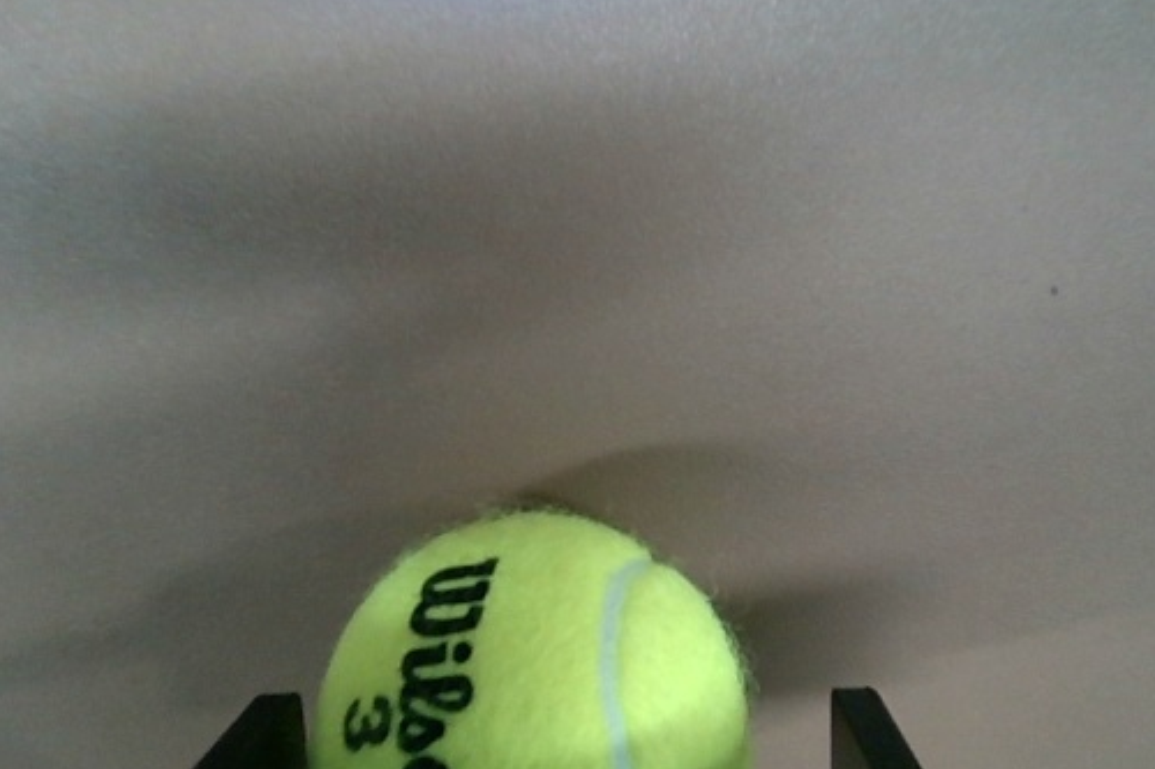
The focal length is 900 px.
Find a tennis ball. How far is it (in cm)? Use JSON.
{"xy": [527, 740], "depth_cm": 11.6}
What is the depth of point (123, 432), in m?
0.153
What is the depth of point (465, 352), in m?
0.152
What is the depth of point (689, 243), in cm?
14.7
